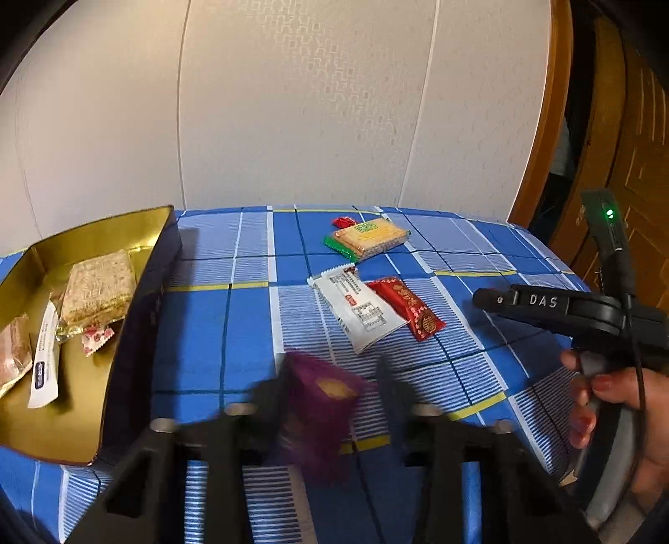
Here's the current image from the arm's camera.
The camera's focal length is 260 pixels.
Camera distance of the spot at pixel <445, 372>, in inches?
That's 7.1 inches.
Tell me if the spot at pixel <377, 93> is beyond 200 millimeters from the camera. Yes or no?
yes
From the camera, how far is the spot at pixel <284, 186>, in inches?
The depth is 15.7 inches.
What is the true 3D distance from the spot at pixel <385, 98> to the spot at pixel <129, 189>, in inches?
Around 18.1 inches, point to point.
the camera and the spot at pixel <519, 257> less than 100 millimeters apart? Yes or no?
no
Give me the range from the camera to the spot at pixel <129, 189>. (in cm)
31.2 centimeters from the camera.
